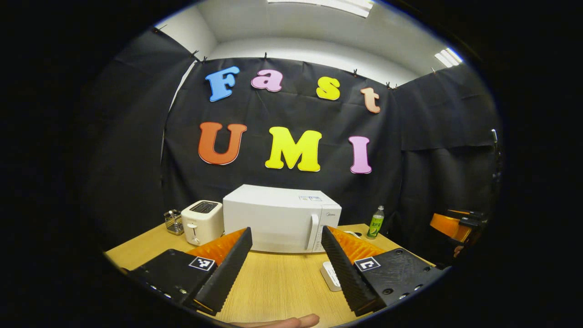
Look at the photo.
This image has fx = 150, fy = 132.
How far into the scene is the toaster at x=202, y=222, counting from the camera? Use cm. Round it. approx. 40 centimeters
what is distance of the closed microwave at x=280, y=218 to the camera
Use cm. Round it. approx. 46 centimeters
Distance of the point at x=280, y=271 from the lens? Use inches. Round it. approx. 14 inches
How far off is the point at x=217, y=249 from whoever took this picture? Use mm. approx. 87 millimeters
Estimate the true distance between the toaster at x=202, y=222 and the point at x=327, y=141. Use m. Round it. approx. 0.89 meters
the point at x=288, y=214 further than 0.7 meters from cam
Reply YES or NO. NO
